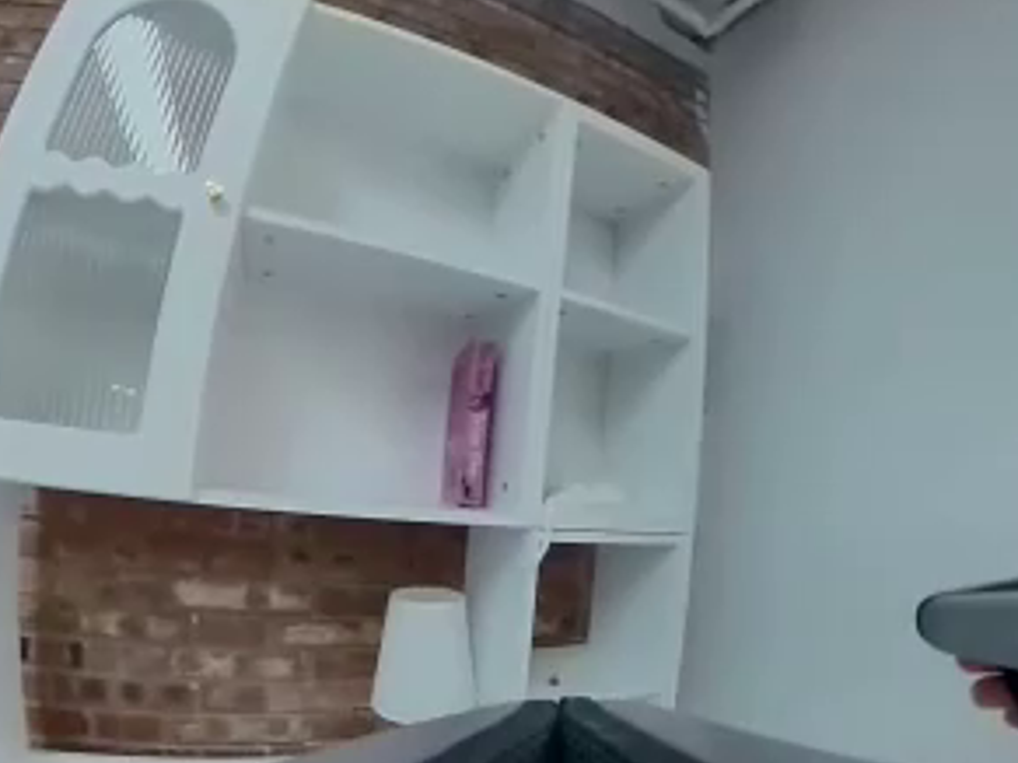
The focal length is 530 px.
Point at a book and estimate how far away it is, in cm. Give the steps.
Position in the image: (477, 428)
Edge pixels: (462, 509), (480, 342)
Apparent size = √((480 − 462)² + (509 − 342)²) = 168 px
Real size ≈ 24.0 cm
Distance = focal length × real size ÷ apparent size = 530 × 24.0 ÷ 168 = 75.7 cm
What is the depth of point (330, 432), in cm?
78.0
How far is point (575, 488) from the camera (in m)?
0.906
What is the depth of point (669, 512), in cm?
85.0
